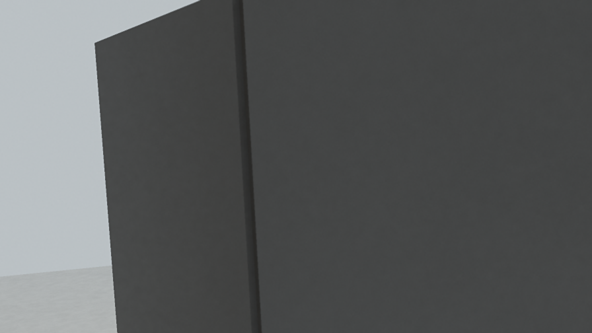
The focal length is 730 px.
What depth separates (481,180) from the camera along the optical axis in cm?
31.7

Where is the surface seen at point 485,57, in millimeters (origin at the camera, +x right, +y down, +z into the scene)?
(81, -46, 313)

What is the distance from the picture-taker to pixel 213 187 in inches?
11.85

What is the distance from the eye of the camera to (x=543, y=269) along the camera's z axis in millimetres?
337

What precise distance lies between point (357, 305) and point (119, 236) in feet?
0.745

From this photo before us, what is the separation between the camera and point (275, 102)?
27.1 centimetres

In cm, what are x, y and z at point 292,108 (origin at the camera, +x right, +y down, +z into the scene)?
(-0.1, -2.2, 27.5)

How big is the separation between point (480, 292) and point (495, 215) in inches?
1.34

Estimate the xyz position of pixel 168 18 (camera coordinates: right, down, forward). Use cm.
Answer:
(-5.8, -6.7, 33.5)

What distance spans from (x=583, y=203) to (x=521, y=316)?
61 millimetres

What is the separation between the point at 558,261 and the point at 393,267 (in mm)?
92

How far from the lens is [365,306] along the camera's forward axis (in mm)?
295

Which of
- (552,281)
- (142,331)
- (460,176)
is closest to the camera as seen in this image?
(460,176)

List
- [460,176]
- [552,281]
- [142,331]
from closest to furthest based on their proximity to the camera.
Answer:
[460,176]
[552,281]
[142,331]

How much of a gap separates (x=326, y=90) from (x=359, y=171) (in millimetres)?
35

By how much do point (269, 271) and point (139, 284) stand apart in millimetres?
183

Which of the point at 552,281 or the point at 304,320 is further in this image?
the point at 552,281

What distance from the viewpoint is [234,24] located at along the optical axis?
0.872 feet

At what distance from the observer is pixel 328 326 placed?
0.288 metres

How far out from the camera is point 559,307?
13.51 inches

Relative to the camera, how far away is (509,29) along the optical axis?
1.043 feet

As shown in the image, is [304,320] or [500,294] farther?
[500,294]
